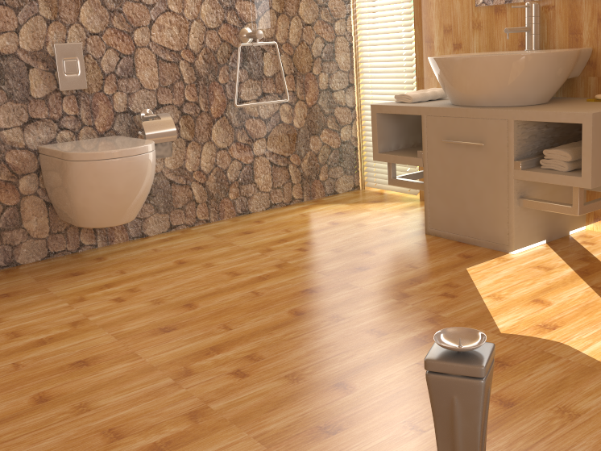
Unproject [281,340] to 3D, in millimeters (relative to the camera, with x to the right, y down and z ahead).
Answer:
(-57, 345, 2160)

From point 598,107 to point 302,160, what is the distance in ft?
5.70

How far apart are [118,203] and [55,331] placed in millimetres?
683

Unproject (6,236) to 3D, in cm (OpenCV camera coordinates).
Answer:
(-125, 5, 307)

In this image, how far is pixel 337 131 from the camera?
4.05 meters

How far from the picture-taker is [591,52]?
2900 mm

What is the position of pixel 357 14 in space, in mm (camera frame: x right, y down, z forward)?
(322, -1192, 4002)

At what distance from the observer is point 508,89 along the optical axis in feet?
9.04

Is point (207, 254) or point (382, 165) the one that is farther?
point (382, 165)

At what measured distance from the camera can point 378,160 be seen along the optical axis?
3355 millimetres

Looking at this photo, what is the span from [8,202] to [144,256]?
61 cm

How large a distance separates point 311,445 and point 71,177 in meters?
1.67

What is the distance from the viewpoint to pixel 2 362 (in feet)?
7.05

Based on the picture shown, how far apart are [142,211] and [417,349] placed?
1809 millimetres

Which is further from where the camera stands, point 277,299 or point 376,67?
point 376,67

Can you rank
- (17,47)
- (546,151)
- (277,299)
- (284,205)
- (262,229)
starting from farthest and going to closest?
(284,205) > (262,229) > (17,47) > (546,151) > (277,299)

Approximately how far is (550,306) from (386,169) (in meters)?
1.89

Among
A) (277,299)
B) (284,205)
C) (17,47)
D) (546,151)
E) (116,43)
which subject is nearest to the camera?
(277,299)

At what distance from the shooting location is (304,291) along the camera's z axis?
2569 millimetres

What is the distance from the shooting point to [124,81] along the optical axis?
3.26 m

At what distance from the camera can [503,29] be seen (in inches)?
127

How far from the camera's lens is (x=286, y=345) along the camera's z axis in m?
2.12
